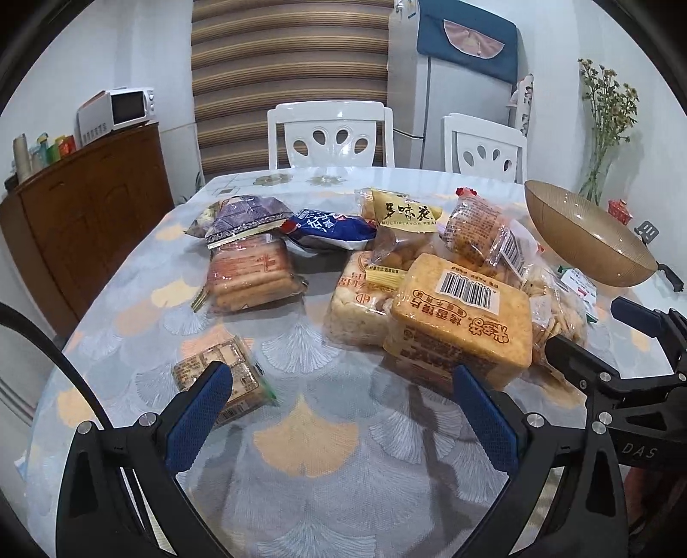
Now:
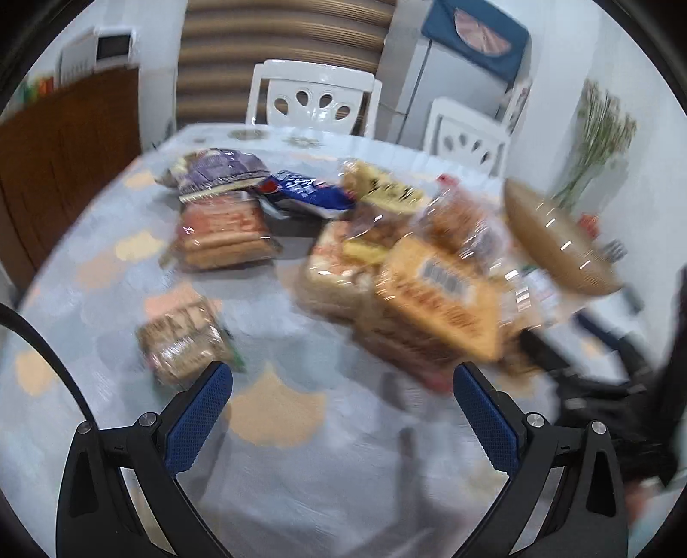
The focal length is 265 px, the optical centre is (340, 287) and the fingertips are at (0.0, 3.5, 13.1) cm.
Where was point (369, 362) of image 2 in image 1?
[402, 388]
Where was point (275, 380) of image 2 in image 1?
[307, 412]
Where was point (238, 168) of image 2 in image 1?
[260, 212]
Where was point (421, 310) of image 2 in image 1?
[442, 325]
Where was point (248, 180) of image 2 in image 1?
[272, 222]
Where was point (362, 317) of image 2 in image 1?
[389, 342]
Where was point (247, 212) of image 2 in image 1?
[271, 253]
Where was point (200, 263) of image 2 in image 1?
[231, 305]
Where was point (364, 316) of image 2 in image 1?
[390, 340]
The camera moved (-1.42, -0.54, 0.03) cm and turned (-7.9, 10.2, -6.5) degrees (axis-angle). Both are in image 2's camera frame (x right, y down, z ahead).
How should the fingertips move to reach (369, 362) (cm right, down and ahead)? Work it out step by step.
Same point in image 1: (402, 388)
Lens distortion: too large to triangulate
Depth by eye ≈ 16.4 cm
Right of the camera ≈ 1.9 cm
Down from the camera ≈ 4.8 cm
From the fingertips = (right, down, depth) − fingertips = (1.9, 4.8, 16.4) − (0.0, 3.5, 13.1) = (1.9, 1.3, 3.3) cm
Between the fingers? no
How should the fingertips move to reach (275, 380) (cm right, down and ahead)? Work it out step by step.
Same point in image 1: (307, 412)
Lens distortion: small
Without the rotation = (307, 412) rotated by (7.9, -10.2, 6.5) degrees = (249, 367)
Parallax in x = 249 − 275 = -26 px
Pixels from centre = 249 − 340 = -91 px
Depth = (focal length × move right − pixels from centre × move ahead) ÷ parallax = (265 × (-1.42) − (-91) × 0.03) ÷ (-26) = (-376.3 − (-2.73)) ÷ (-26) = -373.57 ÷ (-26) = 14.4 cm
Right of the camera ≈ -3.8 cm
Down from the camera ≈ 5.4 cm
From the fingertips = (right, down, depth) − fingertips = (-3.8, 5.4, 14.4) − (0.0, 3.5, 13.1) = (-3.8, 1.9, 1.3) cm
Between the fingers? no
